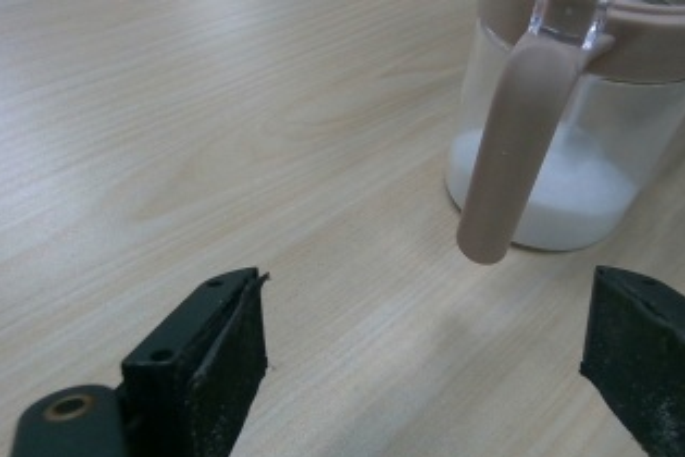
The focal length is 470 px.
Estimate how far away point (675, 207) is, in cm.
21.7
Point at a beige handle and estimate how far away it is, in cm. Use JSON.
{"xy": [544, 66], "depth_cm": 11.4}
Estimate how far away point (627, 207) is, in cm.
19.3
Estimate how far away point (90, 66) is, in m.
0.261
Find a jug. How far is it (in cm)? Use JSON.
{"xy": [599, 72], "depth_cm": 12.9}
